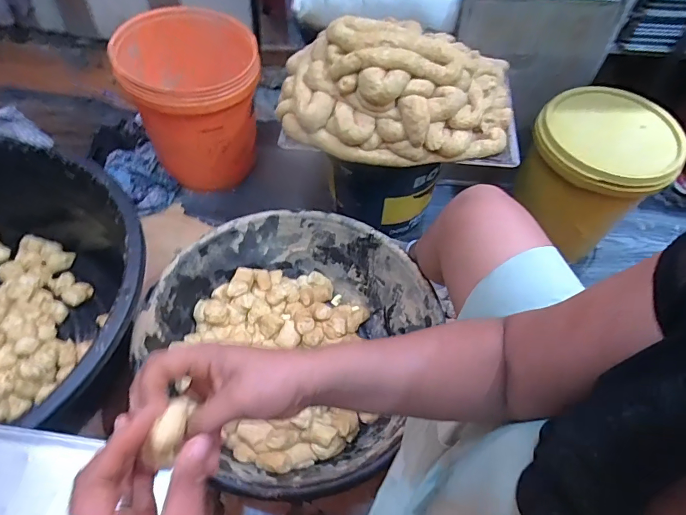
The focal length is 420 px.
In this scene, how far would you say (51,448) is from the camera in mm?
468

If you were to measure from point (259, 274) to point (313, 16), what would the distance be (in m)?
0.583

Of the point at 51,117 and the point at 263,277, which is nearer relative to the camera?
the point at 263,277

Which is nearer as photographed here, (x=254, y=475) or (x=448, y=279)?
(x=448, y=279)

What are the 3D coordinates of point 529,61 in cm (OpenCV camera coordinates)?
(41.8, -43.3, 97.0)

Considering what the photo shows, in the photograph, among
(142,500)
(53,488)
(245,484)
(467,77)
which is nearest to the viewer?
(142,500)

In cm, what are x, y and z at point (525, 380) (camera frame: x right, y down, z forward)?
(15.2, 10.3, 34.2)

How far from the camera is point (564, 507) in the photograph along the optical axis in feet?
0.783

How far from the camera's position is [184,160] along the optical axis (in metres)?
1.088

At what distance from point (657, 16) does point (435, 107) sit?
0.566 metres

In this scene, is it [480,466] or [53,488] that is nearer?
[480,466]

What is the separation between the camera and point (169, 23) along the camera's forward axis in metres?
0.983

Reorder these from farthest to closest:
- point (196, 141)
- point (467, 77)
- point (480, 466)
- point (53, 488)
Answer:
point (196, 141) → point (467, 77) → point (53, 488) → point (480, 466)

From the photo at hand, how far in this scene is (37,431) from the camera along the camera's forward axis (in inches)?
18.81

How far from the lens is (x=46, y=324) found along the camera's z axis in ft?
2.742

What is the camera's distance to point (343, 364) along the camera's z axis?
32.9cm

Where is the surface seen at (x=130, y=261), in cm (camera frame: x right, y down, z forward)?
(-34.8, 1.0, 68.8)

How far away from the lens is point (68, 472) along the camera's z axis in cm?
45.9

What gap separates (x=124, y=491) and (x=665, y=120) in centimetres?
108.7

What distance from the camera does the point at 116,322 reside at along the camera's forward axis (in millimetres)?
622

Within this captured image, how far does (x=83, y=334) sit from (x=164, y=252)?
9.69 inches

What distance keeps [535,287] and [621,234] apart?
79.0cm

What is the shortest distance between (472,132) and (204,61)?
690 mm
